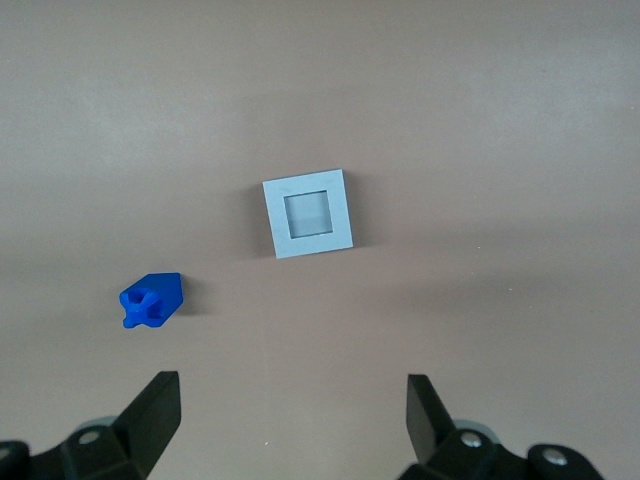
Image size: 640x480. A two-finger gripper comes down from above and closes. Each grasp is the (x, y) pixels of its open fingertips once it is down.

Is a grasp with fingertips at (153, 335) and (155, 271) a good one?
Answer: Yes

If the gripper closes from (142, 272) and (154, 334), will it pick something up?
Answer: Yes

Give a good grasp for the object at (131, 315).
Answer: [[145, 336], [147, 272]]

